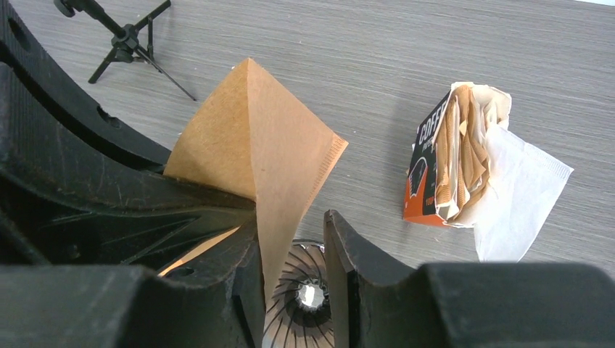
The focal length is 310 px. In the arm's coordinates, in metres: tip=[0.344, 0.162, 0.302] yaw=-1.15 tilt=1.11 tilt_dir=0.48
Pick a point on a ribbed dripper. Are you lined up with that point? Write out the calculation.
Ribbed dripper: at (304, 299)
Spot straight below the gripper: (325, 238)
Gap right in the image ~ -0.015 m
Gap up in the image ~ -0.060 m
Image right, in the arm's axes = (cos(yaw), sin(yaw)) = (cos(-1.15), sin(-1.15)) = (0.408, -0.913)
Image up, in the arm's axes = (-sin(yaw), cos(yaw)) = (0.913, 0.408)
Move = gap right * image right + gap up * image up = -0.015 * (0.408, -0.913) + (-0.060) * (0.913, 0.408) = (-0.061, -0.011) m
New position = tip + move = (0.344, 0.162) + (-0.061, -0.011) = (0.283, 0.151) m
Distance to move = sqrt((-0.061)**2 + (-0.011)**2) = 0.062 m
Lined up (within 0.02 m)? 0.062 >= 0.02, so no
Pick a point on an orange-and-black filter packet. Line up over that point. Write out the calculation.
Orange-and-black filter packet: at (443, 167)
Spot straight below the gripper: (325, 238)
Gap right in the image ~ 0.117 m
Gap up in the image ~ 0.059 m
Image right, in the arm's axes = (cos(yaw), sin(yaw)) = (cos(-1.15), sin(-1.15)) = (0.408, -0.913)
Image up, in the arm's axes = (-sin(yaw), cos(yaw)) = (0.913, 0.408)
Move = gap right * image right + gap up * image up = 0.117 * (0.408, -0.913) + 0.059 * (0.913, 0.408) = (0.102, -0.083) m
New position = tip + move = (0.344, 0.162) + (0.102, -0.083) = (0.446, 0.079) m
Distance to move = sqrt(0.102**2 + (-0.083)**2) = 0.132 m
Lined up before moving (within 0.02 m)? 0.132 >= 0.02, so no
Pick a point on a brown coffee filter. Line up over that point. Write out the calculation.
Brown coffee filter: at (254, 138)
Spot straight below the gripper: (325, 238)
Gap right in the image ~ -0.009 m
Gap up in the image ~ 0.024 m
Image right, in the arm's axes = (cos(yaw), sin(yaw)) = (cos(-1.15), sin(-1.15)) = (0.408, -0.913)
Image up, in the arm's axes = (-sin(yaw), cos(yaw)) = (0.913, 0.408)
Move = gap right * image right + gap up * image up = -0.009 * (0.408, -0.913) + 0.024 * (0.913, 0.408) = (0.018, 0.018) m
New position = tip + move = (0.344, 0.162) + (0.018, 0.018) = (0.362, 0.180) m
Distance to move = sqrt(0.018**2 + 0.018**2) = 0.025 m
Lined up before moving (within 0.02 m)? 0.025 >= 0.02, so no
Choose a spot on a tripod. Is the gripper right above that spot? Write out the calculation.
Tripod: at (125, 32)
Spot straight below the gripper: (325, 238)
Gap right in the image ~ -0.272 m
Gap up in the image ~ 0.284 m
Image right, in the arm's axes = (cos(yaw), sin(yaw)) = (cos(-1.15), sin(-1.15)) = (0.408, -0.913)
Image up, in the arm's axes = (-sin(yaw), cos(yaw)) = (0.913, 0.408)
Move = gap right * image right + gap up * image up = -0.272 * (0.408, -0.913) + 0.284 * (0.913, 0.408) = (0.148, 0.364) m
New position = tip + move = (0.344, 0.162) + (0.148, 0.364) = (0.492, 0.526) m
Distance to move = sqrt(0.148**2 + 0.364**2) = 0.393 m
Lined up (within 0.02 m)? 0.393 >= 0.02, so no
